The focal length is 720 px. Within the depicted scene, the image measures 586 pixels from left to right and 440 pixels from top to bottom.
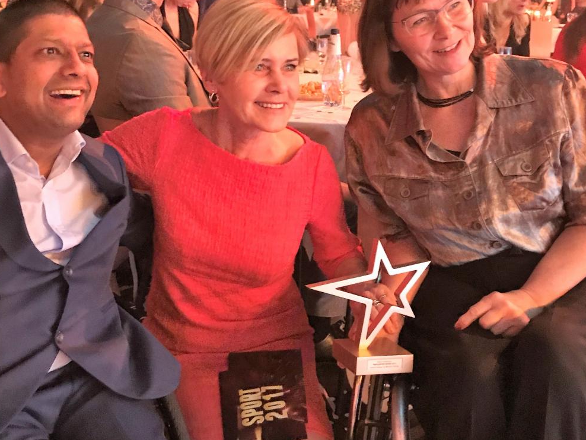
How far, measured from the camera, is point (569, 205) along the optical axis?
74.9 inches

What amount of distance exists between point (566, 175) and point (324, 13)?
204 inches

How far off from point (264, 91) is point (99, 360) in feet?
2.51

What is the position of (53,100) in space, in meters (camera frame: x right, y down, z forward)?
(-0.53, -0.26, 1.58)

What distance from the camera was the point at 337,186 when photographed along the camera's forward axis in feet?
6.62

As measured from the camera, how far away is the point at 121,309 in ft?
5.98

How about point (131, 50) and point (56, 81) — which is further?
point (131, 50)

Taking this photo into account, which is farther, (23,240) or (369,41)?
(369,41)

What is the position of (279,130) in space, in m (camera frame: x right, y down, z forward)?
(-0.03, -0.23, 1.87)

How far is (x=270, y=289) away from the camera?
1.98 meters

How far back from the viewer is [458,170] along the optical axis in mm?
1864

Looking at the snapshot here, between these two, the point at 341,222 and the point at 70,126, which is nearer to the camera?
the point at 70,126

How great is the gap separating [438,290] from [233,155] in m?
0.65

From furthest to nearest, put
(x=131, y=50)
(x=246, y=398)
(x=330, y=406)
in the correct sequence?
(x=131, y=50)
(x=330, y=406)
(x=246, y=398)

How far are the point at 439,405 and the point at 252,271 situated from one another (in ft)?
1.94

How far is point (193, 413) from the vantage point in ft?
5.98

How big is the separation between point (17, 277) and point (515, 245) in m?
1.22

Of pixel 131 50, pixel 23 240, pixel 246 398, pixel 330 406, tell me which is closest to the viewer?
pixel 23 240

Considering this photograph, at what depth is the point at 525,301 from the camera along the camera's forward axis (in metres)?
1.74

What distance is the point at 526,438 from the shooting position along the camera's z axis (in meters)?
1.57

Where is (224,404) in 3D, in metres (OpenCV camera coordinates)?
(-0.17, 0.46, 1.82)

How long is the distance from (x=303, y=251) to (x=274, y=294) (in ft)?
1.13

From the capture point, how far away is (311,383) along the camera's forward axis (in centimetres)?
193
